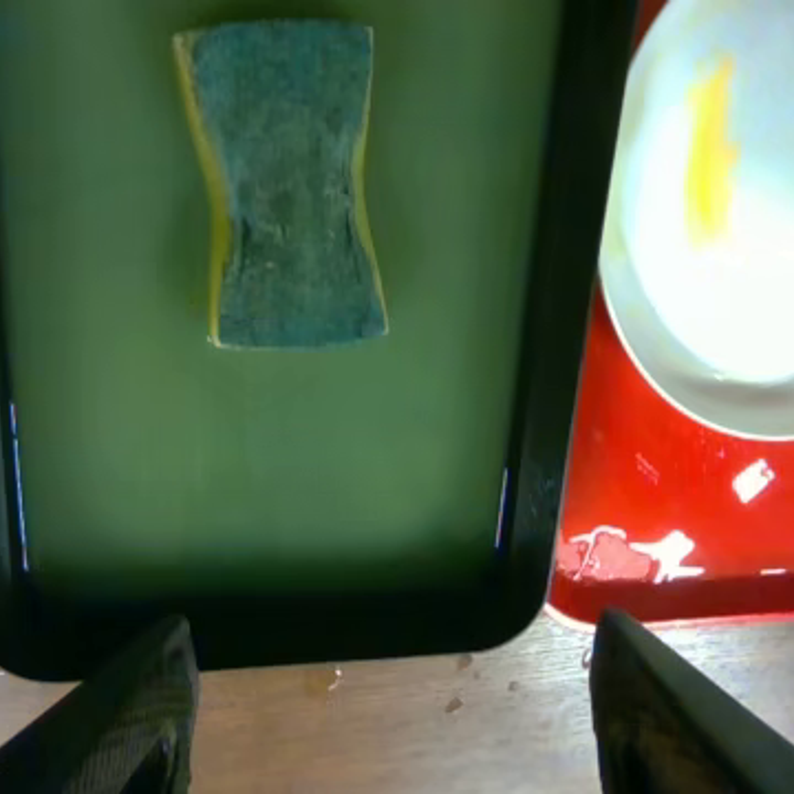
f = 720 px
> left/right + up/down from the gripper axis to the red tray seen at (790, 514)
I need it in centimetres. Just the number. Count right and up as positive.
(+17, -11)
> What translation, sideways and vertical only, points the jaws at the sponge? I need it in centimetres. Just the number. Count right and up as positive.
(-3, +7)
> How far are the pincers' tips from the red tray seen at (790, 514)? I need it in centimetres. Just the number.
28
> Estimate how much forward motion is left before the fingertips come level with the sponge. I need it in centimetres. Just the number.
15
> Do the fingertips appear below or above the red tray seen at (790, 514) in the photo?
below
